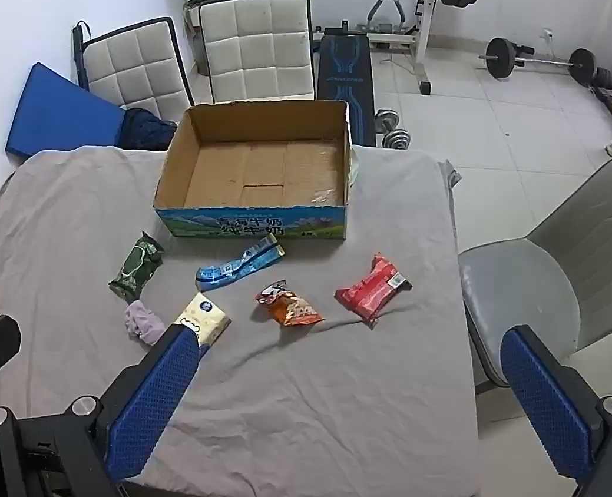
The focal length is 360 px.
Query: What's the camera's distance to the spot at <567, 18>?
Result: 1719 millimetres
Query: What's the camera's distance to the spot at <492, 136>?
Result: 1747 millimetres
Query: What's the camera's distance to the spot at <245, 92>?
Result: 1306 millimetres
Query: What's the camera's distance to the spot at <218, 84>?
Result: 1269 millimetres
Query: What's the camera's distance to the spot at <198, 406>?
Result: 521 millimetres
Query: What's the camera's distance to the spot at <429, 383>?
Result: 519 millimetres
